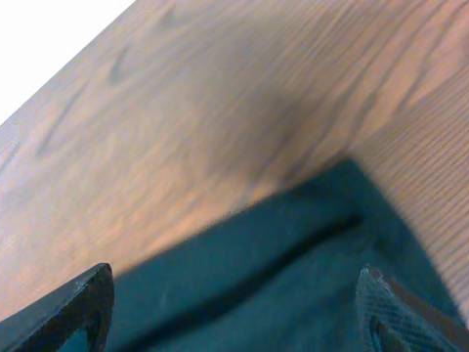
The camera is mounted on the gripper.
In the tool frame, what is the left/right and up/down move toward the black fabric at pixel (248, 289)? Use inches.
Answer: 0.4 to the right, 4.8 down
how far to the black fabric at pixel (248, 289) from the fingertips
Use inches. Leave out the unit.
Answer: 6.9
